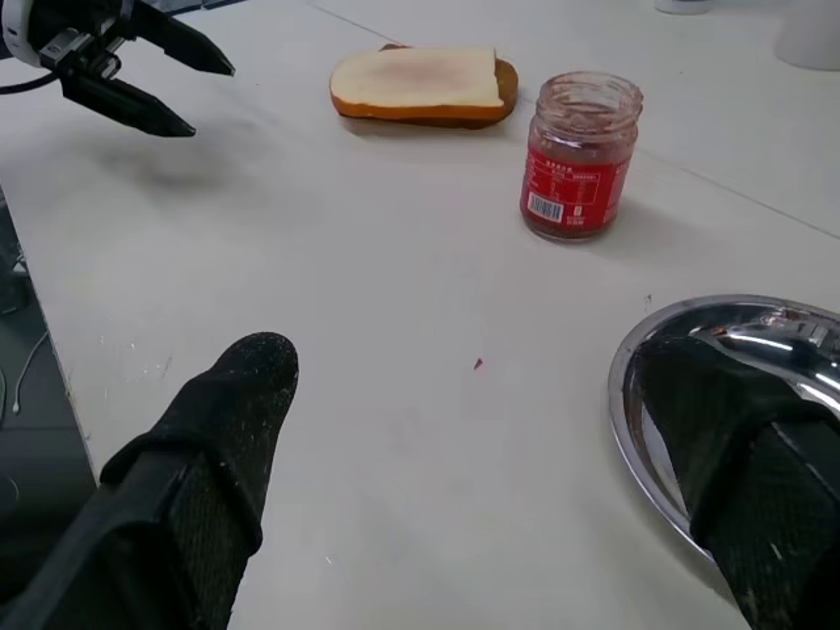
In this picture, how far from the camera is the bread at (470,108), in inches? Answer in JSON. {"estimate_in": 15.5}
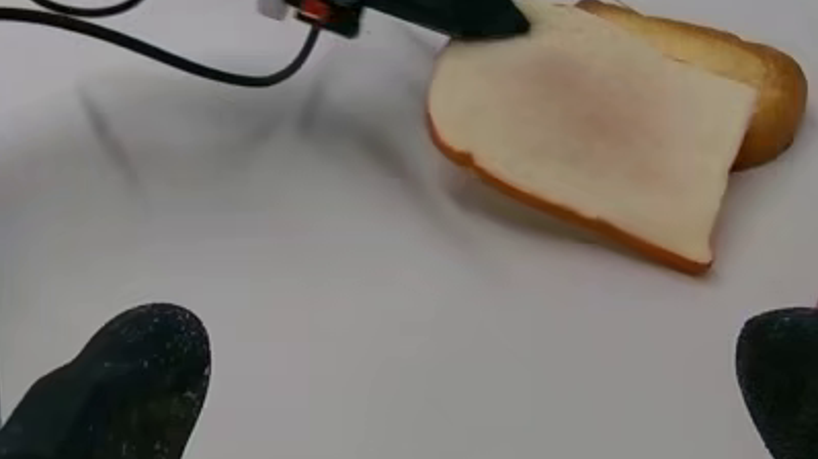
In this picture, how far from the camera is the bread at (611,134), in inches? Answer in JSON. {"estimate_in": 13.5}
